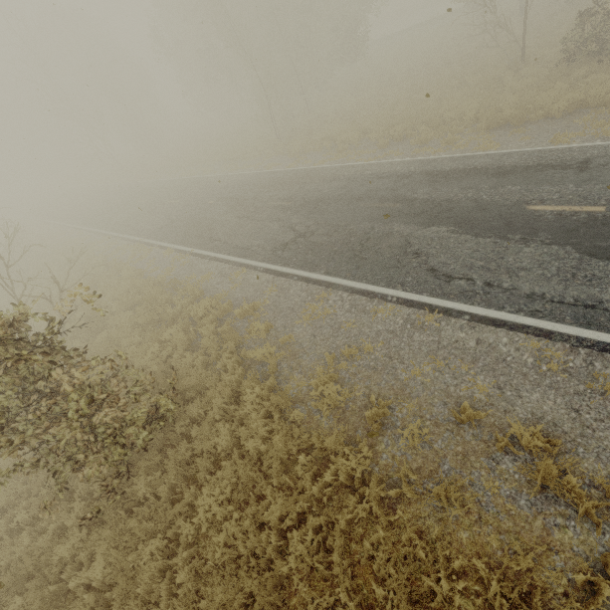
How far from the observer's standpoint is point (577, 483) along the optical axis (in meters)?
4.24

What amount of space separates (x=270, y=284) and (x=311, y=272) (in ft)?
4.89

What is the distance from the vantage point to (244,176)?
19.1m

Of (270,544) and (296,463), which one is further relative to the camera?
(296,463)

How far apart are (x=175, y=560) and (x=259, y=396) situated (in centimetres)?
295

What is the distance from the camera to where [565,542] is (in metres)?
3.91

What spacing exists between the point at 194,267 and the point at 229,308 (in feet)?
14.1

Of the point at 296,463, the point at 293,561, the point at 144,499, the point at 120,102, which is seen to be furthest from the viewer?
the point at 120,102

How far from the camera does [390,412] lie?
5.83 meters

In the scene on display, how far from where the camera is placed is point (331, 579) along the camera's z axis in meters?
4.58

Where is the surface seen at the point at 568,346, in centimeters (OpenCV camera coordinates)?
(454, 72, 548)

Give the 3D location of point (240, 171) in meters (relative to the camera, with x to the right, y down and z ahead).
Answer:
(-4.25, -8.76, 20.91)

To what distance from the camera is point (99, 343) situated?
406 inches

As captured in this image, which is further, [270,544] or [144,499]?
[144,499]

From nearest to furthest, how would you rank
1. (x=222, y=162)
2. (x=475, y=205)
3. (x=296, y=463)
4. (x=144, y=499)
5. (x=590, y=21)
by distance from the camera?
(x=296, y=463)
(x=144, y=499)
(x=475, y=205)
(x=590, y=21)
(x=222, y=162)

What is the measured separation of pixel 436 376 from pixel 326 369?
2.23m

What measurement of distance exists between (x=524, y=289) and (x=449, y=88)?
16.6 m

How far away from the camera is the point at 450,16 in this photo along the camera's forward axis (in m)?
33.6

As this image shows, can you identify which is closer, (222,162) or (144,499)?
(144,499)
